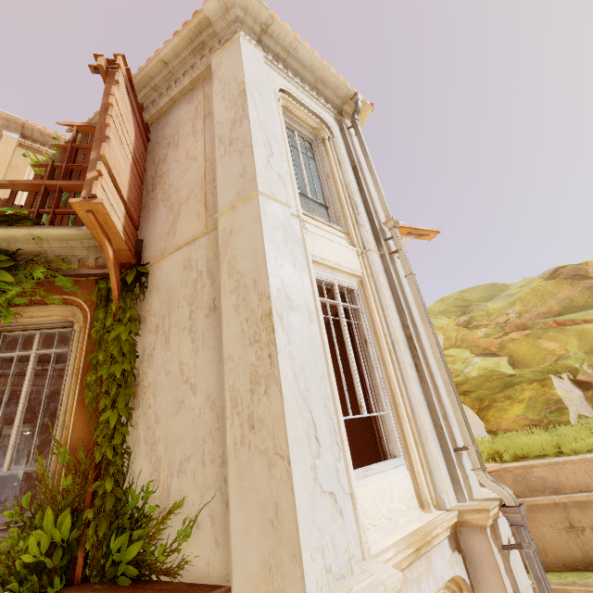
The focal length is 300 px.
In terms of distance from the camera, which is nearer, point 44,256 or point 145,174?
point 44,256

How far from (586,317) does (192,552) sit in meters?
17.3

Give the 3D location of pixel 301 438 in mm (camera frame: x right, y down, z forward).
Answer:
(45, 1244, 2594)

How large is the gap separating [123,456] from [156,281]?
2362 millimetres

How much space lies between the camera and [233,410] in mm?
2883

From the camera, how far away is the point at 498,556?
3434mm

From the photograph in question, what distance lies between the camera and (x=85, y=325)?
4500 millimetres

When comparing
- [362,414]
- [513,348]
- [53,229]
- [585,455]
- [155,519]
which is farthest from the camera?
[513,348]

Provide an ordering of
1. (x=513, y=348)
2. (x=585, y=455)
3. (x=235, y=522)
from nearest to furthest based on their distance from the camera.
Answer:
(x=235, y=522) → (x=585, y=455) → (x=513, y=348)

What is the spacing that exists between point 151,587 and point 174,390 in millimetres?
1778

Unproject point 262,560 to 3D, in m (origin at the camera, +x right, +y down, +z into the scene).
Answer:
(-0.26, 2.05, 2.30)

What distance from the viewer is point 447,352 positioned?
16.1 m

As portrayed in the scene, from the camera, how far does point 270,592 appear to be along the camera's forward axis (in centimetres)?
221

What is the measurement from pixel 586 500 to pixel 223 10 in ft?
35.7

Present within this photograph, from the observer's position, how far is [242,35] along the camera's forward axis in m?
5.39

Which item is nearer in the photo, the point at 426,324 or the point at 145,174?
the point at 426,324

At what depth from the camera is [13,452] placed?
157 inches

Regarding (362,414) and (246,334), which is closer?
(246,334)

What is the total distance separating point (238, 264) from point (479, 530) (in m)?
4.26

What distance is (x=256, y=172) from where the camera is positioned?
3.86 metres

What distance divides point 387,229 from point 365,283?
64.9 inches

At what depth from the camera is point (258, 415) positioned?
272 cm

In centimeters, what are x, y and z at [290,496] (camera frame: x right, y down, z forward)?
(-5, 158, 235)
